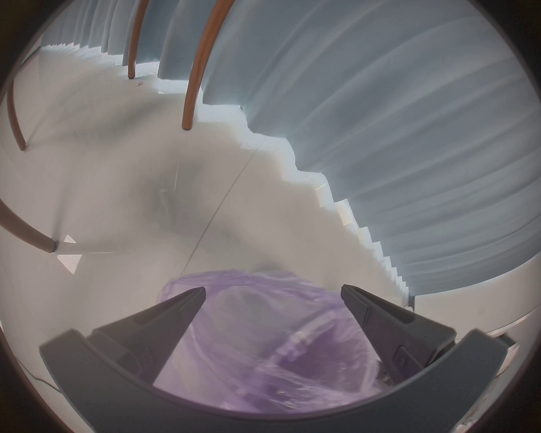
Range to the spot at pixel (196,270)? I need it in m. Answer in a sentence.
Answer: The spot at pixel (196,270) sits about 0.265m away.
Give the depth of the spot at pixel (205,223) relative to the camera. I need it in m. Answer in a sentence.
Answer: The camera is 0.301m from the spot at pixel (205,223).
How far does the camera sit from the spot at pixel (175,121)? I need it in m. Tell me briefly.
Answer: About 0.307m.
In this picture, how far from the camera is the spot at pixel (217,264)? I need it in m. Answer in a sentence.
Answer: That's 0.294m.
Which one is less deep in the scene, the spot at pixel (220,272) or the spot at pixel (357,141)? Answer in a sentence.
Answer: The nearer one is the spot at pixel (220,272).
